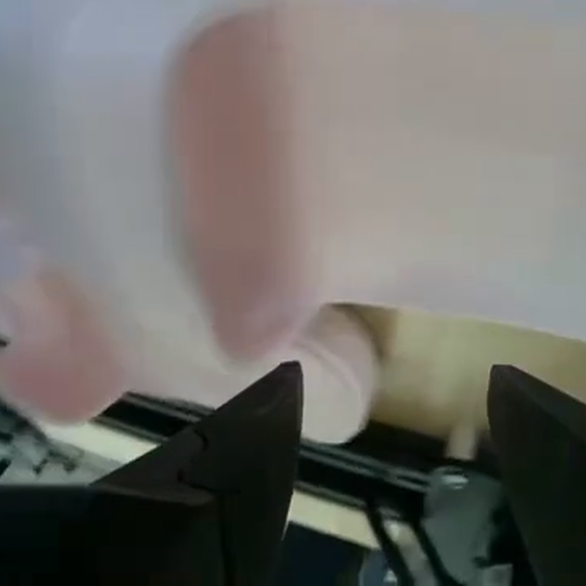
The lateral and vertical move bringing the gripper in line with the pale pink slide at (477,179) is 25 mm to the right and 36 mm up.
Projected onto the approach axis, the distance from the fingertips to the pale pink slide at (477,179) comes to 53 mm.
